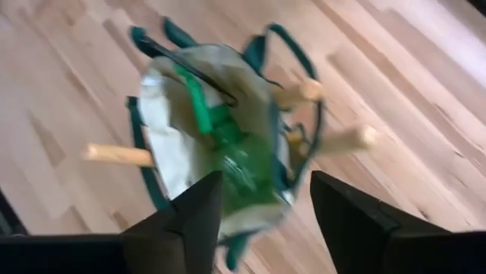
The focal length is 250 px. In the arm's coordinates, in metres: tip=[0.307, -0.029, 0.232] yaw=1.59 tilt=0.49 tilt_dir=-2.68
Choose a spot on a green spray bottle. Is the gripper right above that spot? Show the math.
Green spray bottle: pixel (241, 148)
Spot straight below the gripper: (287, 168)
Error right in the picture ≈ -0.055 m
Error up in the picture ≈ 0.019 m
Picture right, in the arm's axes = (cos(yaw), sin(yaw)) = (cos(1.59), sin(1.59)) = (-0.019, 1.000)
Picture up, in the arm's axes = (-sin(yaw), cos(yaw)) = (-1.000, -0.019)
Move = error right × picture right + error up × picture up = -0.055 × (-0.019, 1.000) + 0.019 × (-1.000, -0.019) = (-0.018, -0.055) m
Goal = tip + move = (0.307, -0.029) + (-0.018, -0.055) = (0.289, -0.084) m
Length of the move = √((-0.018)² + (-0.055)²) = 0.058 m
Lined up (within 0.02 m)? 0.058 ≥ 0.02, so no
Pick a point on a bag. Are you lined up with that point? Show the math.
Bag: pixel (162, 114)
Spot straight below the gripper: (287, 168)
Error right in the picture ≈ -0.125 m
Error up in the picture ≈ 0.052 m
Picture right, in the arm's axes = (cos(yaw), sin(yaw)) = (cos(1.59), sin(1.59)) = (-0.019, 1.000)
Picture up, in the arm's axes = (-sin(yaw), cos(yaw)) = (-1.000, -0.019)
Move = error right × picture right + error up × picture up = -0.125 × (-0.019, 1.000) + 0.052 × (-1.000, -0.019) = (-0.050, -0.126) m
Goal = tip + move = (0.307, -0.029) + (-0.050, -0.126) = (0.257, -0.155) m
Length of the move = √((-0.050)² + (-0.126)²) = 0.136 m
Lined up (within 0.02 m)? 0.136 ≥ 0.02, so no
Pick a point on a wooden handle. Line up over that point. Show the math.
Wooden handle: pixel (100, 152)
Spot straight below the gripper: (287, 168)
Error right in the picture ≈ -0.146 m
Error up in the picture ≈ 0.013 m
Picture right, in the arm's axes = (cos(yaw), sin(yaw)) = (cos(1.59), sin(1.59)) = (-0.019, 1.000)
Picture up, in the arm's axes = (-sin(yaw), cos(yaw)) = (-1.000, -0.019)
Move = error right × picture right + error up × picture up = -0.146 × (-0.019, 1.000) + 0.013 × (-1.000, -0.019) = (-0.010, -0.146) m
Goal = tip + move = (0.307, -0.029) + (-0.010, -0.146) = (0.297, -0.175) m
Length of the move = √((-0.010)² + (-0.146)²) = 0.146 m
Already lined up (within 0.02 m)? 0.146 ≥ 0.02, so no
